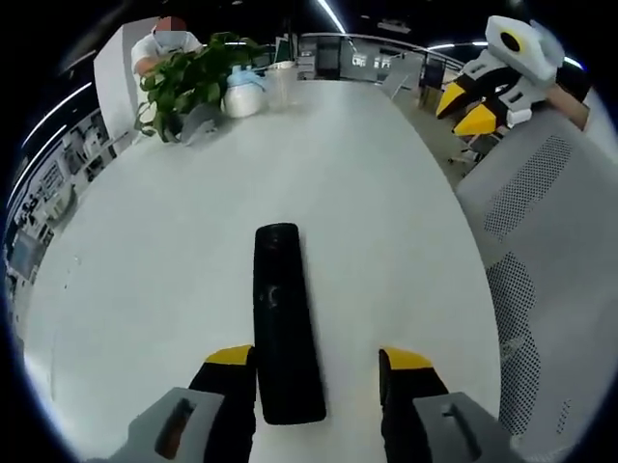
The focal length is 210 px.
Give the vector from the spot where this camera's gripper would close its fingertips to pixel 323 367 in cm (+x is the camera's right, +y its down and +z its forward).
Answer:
(0.4, 2.8, -0.7)

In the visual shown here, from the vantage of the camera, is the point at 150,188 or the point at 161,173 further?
the point at 161,173

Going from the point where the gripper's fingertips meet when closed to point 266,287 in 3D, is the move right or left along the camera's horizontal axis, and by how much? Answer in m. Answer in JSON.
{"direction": "left", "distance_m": 0.032}

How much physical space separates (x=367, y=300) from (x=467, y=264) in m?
0.115

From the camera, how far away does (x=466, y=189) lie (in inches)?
8.70

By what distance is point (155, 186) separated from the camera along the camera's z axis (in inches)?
10.08

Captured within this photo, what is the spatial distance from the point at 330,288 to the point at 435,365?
3.99 inches

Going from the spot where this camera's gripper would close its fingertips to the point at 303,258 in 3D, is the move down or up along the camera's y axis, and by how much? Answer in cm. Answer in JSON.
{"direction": "up", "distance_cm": 4.1}

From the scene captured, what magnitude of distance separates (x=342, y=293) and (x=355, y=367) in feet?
0.183

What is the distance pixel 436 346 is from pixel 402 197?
0.547 ft

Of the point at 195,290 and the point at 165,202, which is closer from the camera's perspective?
the point at 195,290

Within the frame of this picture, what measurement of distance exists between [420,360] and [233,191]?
249 millimetres

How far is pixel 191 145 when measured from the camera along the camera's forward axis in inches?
13.76

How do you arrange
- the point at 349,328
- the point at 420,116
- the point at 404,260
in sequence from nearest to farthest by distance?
the point at 349,328 → the point at 404,260 → the point at 420,116

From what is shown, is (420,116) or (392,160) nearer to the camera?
(392,160)

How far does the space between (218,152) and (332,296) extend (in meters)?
0.321

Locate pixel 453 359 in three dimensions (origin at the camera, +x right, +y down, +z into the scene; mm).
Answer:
(101, 84, 113)

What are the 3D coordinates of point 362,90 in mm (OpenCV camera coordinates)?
(198, -742, 730)

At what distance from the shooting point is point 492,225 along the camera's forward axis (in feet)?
0.574

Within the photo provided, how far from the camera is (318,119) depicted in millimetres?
393

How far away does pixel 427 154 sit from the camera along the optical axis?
30.3 cm

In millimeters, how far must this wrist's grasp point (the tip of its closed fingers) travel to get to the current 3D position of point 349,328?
25

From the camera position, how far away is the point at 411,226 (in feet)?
0.633

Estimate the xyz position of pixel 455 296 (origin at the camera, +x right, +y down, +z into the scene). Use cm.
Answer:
(11.6, 4.2, 14.5)

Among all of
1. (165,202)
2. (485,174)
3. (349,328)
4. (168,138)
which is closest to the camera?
(349,328)

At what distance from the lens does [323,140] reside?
31.3 cm

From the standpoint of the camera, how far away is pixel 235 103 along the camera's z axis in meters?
0.391
